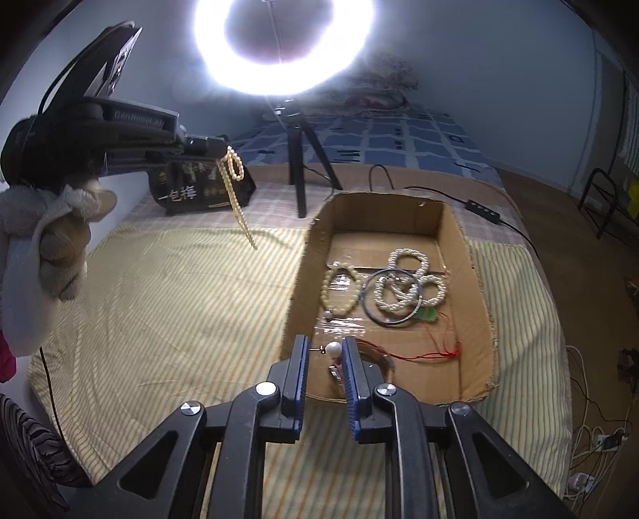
Question: Let me know the depth of the spot at (298,362). Tell me briefly.
Answer: Close to 3.7 in.

Question: For my depth test, please say which of the spot at (189,279) and the spot at (192,151) is the farther object. Tell me briefly.
Answer: The spot at (189,279), by depth.

Question: Estimate how far from the lens the spot at (393,85) is. Tell me briefly.
Answer: That's 30.1 in.

Question: Distance of the spot at (447,131) from the lens? Tell me briefly.
Answer: Approximately 31.9 in.

Question: Estimate the camera's range to the spot at (503,171). Tell me briefly.
Answer: Somewhere near 49.5 in.

Question: distance camera the spot at (487,455)
Tell me briefly.
Answer: Its depth is about 1.7 in.

Question: Straight-line distance, the spot at (393,85) to the spot at (192,151)? Tell me briefly.
Answer: Around 40.2 in.

